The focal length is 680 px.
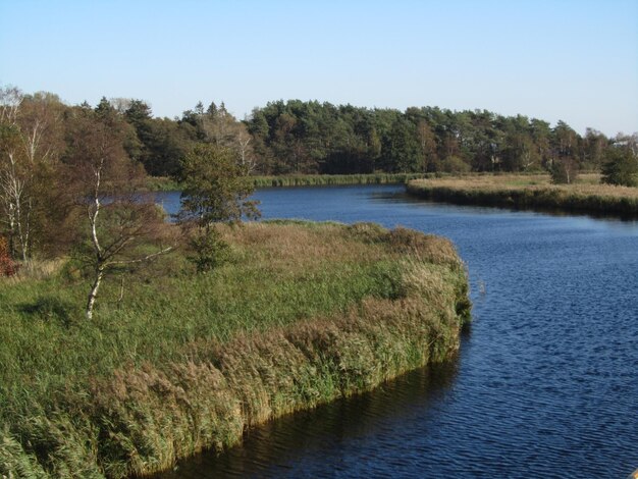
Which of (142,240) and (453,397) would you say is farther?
(142,240)

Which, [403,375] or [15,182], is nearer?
[403,375]

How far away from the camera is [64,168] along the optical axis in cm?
2547

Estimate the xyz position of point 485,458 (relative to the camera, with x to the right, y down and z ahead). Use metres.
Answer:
(3.66, 4.81, 15.03)

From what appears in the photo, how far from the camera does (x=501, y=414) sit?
682 inches

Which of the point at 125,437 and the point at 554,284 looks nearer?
the point at 125,437

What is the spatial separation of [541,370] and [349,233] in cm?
2085

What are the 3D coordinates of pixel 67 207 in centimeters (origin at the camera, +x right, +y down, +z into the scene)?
(-941, -120, 2561)

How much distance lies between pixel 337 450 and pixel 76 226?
638 inches

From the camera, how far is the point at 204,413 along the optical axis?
50.1ft

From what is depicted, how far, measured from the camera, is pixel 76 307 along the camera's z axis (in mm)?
23375

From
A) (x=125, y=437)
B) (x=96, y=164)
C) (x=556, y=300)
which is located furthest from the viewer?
(x=556, y=300)

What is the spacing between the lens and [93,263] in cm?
2389

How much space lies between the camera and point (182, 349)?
60.7ft

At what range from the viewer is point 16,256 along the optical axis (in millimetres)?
34000

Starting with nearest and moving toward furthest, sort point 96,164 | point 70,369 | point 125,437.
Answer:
point 125,437
point 70,369
point 96,164

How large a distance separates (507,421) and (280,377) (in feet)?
18.8

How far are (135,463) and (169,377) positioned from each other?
7.96 feet

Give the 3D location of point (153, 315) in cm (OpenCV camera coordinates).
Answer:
(-554, 254, 2288)

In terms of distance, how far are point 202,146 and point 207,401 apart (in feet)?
57.3

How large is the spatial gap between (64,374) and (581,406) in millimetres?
13363

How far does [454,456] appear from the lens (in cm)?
1513

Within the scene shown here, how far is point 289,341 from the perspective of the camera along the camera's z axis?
1912cm
